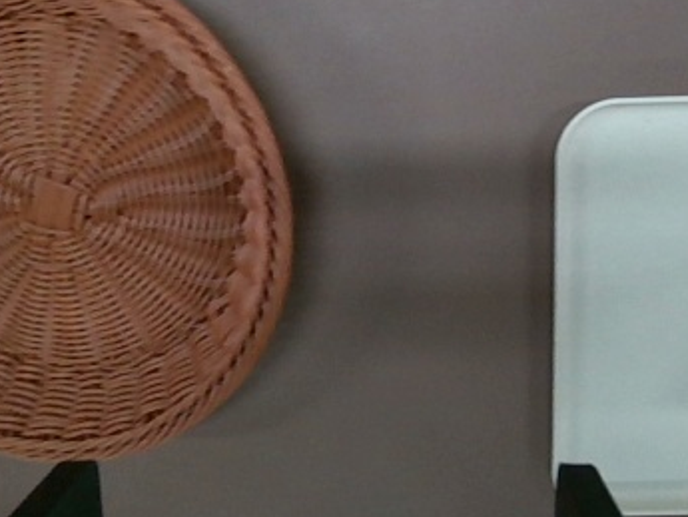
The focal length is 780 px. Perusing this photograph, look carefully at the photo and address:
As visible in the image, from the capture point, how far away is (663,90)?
421 millimetres

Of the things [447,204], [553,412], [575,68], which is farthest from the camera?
[553,412]

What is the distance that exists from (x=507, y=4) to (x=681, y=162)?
0.134m

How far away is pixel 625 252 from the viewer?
0.448 m

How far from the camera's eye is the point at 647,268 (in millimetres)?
450

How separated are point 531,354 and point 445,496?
0.114 metres

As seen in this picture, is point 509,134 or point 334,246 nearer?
point 509,134

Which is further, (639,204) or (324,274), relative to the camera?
(324,274)

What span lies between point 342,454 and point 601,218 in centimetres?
22.3

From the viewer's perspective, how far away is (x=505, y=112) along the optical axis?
434 millimetres

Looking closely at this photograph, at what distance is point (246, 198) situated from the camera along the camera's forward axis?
1.395ft

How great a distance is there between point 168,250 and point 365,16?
0.179 meters

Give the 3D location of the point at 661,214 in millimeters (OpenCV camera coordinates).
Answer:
(185, -26, 439)

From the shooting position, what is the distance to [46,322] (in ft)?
1.615

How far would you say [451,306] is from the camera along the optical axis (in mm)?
472

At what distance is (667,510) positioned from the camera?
0.490m

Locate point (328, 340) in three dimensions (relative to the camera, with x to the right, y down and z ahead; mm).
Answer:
(-9, 50, 487)
